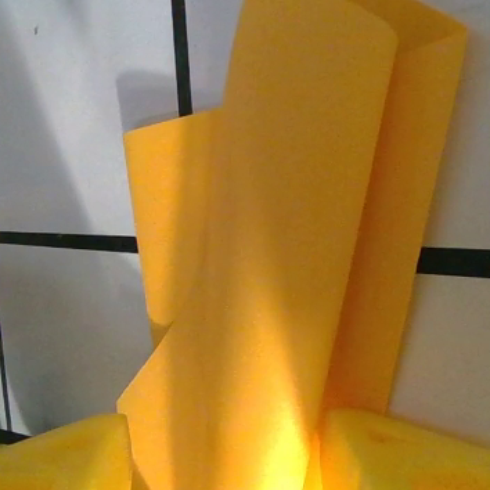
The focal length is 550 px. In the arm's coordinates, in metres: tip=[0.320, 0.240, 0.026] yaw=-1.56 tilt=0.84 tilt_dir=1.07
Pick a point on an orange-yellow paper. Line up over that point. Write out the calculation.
Orange-yellow paper: at (222, 404)
Where the gripper would land: (223, 440)
Error right in the picture ≈ 0.001 m
Error up in the picture ≈ 0.007 m
Picture right, in the arm's axes = (cos(yaw), sin(yaw)) = (cos(-1.56), sin(-1.56)) = (0.011, -1.000)
Picture up, in the arm's axes = (-sin(yaw), cos(yaw)) = (1.000, 0.011)
Move = error right · picture right + error up · picture up = 0.001 · (0.011, -1.000) + 0.007 · (1.000, 0.011) = (0.007, -0.001) m
Goal = tip + move = (0.320, 0.240) + (0.007, -0.001) = (0.327, 0.239) m
Length of the move = √(0.007² + (-0.001)²) = 0.007 m
Lined up to begin with (within 0.02 m)? 0.007 < 0.02, so yes
